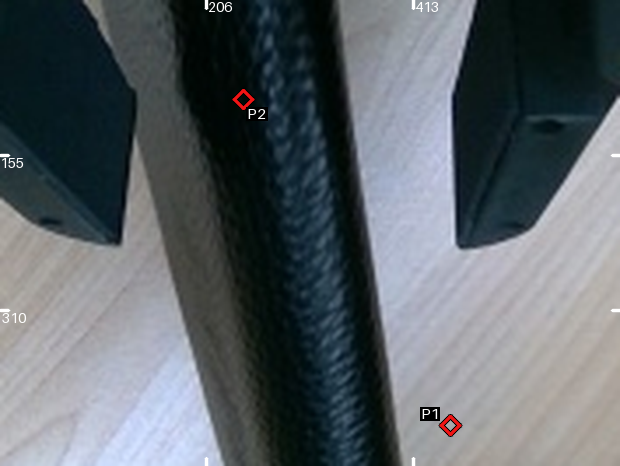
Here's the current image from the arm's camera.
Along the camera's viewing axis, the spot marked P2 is 8 centimeters out.
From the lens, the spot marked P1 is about 23 centimeters away.
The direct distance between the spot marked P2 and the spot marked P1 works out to 17 centimeters.
